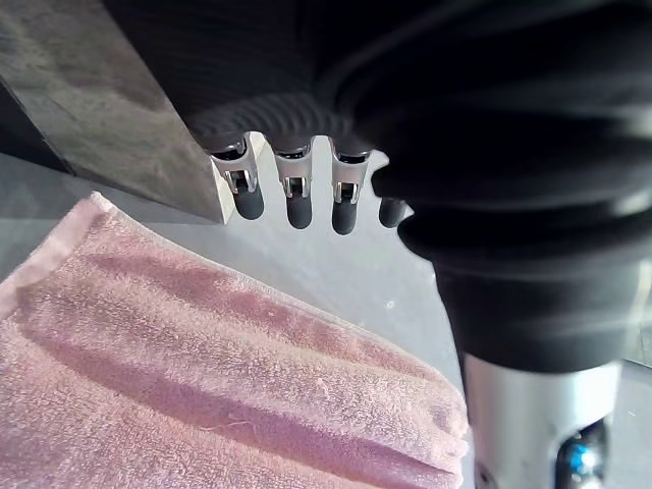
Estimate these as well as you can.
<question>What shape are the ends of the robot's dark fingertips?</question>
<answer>The fingertips have rounded ends.</answer>
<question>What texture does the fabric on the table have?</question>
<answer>Fluffy, looped terry texture</answer>
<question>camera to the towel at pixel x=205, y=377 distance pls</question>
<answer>Along the camera's viewing axis, the towel at pixel x=205, y=377 is 19.3 cm out.</answer>
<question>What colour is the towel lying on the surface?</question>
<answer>The towel is pink.</answer>
